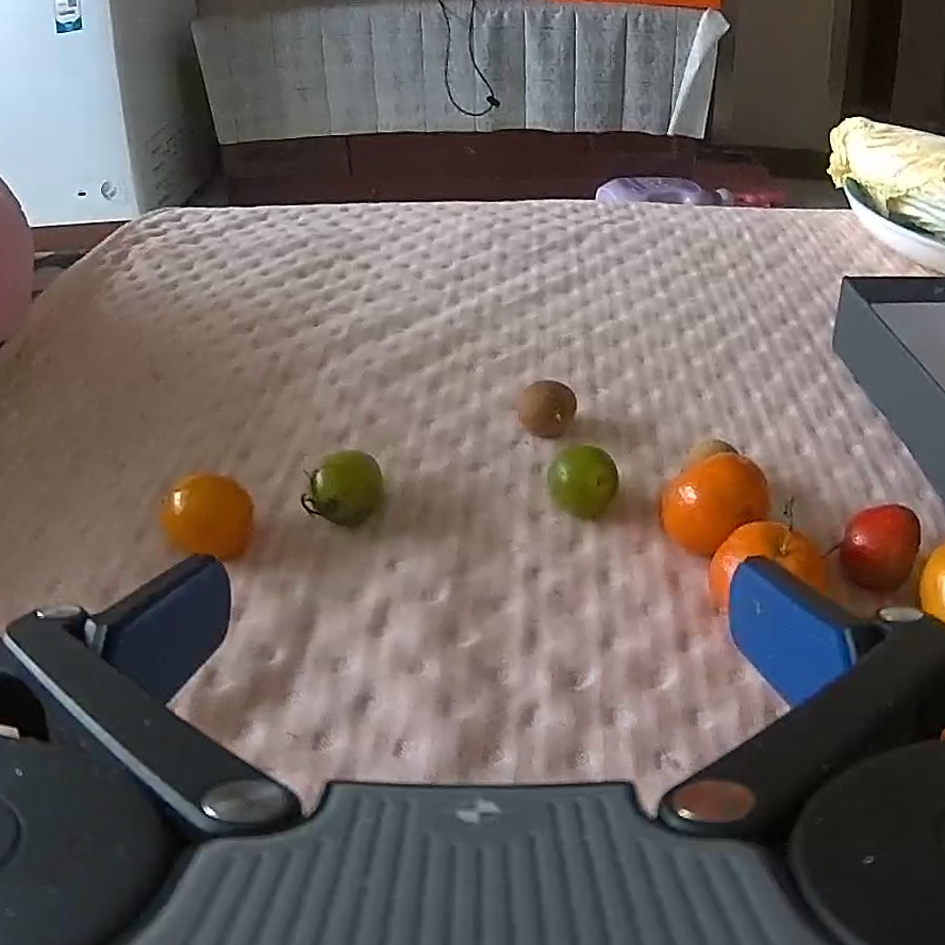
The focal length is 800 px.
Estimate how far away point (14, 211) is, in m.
0.410
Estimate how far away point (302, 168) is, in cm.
184.7
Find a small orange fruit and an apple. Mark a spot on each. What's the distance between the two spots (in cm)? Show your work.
Small orange fruit: at (723, 492), depth ~ 26.0 cm
Apple: at (882, 540), depth ~ 24.6 cm
Gap across the image ~ 5.9 cm
Depth gap = 26.0 - 24.6 = 1.4 cm
Distance = sqrt(gap across the image**2 + depth gap**2) = sqrt(5.9**2 + 1.4**2) = 6.1 cm
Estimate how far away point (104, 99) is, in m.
1.533
